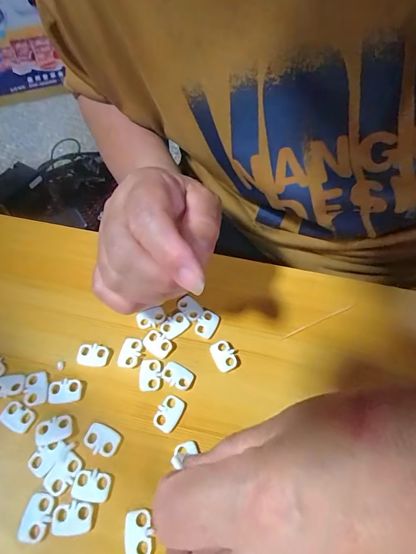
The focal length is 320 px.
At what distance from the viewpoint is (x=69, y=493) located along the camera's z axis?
0.17 metres

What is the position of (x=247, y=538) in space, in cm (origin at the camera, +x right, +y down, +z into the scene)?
(1.2, 7.9, 10.3)

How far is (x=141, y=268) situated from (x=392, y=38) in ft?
0.56

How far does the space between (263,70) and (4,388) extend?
23.8 centimetres

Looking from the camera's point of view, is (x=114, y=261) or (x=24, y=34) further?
(x=24, y=34)

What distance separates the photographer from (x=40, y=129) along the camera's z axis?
119.5 centimetres

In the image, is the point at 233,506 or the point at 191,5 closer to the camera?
the point at 233,506

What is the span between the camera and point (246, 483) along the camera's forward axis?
0.11 meters

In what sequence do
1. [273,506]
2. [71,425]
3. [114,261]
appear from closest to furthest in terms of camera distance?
[273,506] → [114,261] → [71,425]

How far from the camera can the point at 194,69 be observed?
17.9 cm

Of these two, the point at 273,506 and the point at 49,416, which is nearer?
the point at 273,506

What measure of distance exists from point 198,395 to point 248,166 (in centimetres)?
14.4

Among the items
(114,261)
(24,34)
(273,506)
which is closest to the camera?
(273,506)

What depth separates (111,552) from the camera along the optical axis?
15.7 centimetres

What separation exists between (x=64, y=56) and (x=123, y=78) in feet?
0.24

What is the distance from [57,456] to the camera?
0.565ft

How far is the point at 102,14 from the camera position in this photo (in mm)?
202

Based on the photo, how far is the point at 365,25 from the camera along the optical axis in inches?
6.14

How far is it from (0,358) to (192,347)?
0.12 metres

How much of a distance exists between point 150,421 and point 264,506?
9.5 centimetres

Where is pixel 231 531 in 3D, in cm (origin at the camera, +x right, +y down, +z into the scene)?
(0.7, 7.9, 10.6)

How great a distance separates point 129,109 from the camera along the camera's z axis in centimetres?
26.8

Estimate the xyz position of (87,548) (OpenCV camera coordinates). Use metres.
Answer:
(-0.056, 0.126, 0.157)
